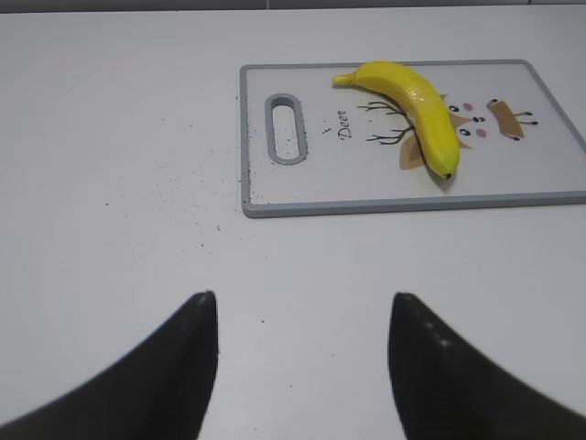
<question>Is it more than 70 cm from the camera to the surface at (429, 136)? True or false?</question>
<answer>False</answer>
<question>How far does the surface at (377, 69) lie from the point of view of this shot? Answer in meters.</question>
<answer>Close to 0.50 m.</answer>
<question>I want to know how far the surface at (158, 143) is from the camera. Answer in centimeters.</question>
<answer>Estimated at 47 cm.</answer>
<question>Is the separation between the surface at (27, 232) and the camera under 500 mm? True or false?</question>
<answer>True</answer>
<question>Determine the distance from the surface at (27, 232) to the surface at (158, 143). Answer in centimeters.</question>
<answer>It's about 15 cm.</answer>
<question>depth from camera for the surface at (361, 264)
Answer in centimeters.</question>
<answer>The camera is 38 cm from the surface at (361, 264).</answer>
